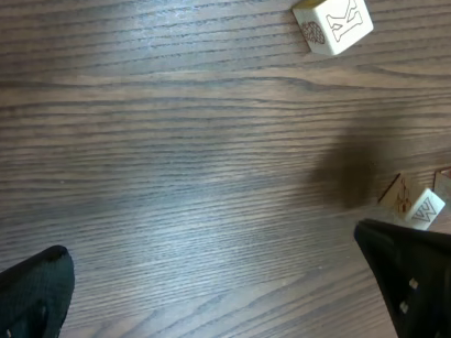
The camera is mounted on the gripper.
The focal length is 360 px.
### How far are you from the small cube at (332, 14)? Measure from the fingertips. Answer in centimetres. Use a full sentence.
The distance separating the small cube at (332, 14) from the fingertips is 14.9 centimetres.

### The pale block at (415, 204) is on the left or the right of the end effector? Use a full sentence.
With respect to the fingers, the pale block at (415, 204) is located on the right.

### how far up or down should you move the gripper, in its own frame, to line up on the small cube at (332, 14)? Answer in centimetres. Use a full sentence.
In the gripper's frame, the vertical correction needed to align with the small cube at (332, 14) is 4.8 centimetres up.

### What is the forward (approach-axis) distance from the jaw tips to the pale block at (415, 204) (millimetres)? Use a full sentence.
The forward offset of the pale block at (415, 204) from the gripper's fingertips along the gripper's pointing direction is 163 millimetres.

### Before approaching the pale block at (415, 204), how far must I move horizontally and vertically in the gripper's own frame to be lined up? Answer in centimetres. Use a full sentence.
To line the gripper up with the pale block at (415, 204) in its own frame, it should move 12.9 centimetres right and 9.8 centimetres down.

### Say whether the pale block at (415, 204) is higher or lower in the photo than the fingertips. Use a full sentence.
The pale block at (415, 204) is higher in the photo.

